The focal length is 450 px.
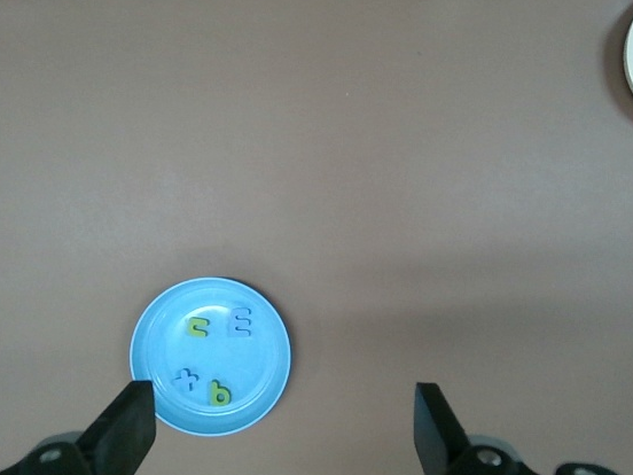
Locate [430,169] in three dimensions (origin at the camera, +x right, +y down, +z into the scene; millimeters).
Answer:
(150, -90, 589)

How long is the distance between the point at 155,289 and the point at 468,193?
1.408ft

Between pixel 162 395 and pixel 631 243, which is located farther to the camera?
pixel 631 243

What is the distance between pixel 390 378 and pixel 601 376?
289mm

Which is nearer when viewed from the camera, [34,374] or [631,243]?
[34,374]

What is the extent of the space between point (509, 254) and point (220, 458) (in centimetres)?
46.7

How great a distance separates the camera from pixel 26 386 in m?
0.562

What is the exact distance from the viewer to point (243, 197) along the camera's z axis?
1.890 ft

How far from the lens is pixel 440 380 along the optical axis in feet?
1.931

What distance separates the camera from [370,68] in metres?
0.585

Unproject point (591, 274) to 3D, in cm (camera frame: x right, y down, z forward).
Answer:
(37.1, 5.0, 59.9)

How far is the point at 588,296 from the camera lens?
0.599m

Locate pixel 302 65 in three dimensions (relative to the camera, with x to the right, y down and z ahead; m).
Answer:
(-0.019, -0.224, 0.580)

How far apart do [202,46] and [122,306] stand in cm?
35.3

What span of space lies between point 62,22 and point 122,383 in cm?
47.2

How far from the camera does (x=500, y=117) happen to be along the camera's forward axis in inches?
23.37

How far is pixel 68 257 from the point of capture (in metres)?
0.565

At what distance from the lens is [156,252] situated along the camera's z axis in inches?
22.46

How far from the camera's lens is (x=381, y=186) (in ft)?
1.920

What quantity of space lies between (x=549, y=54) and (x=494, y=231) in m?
0.249
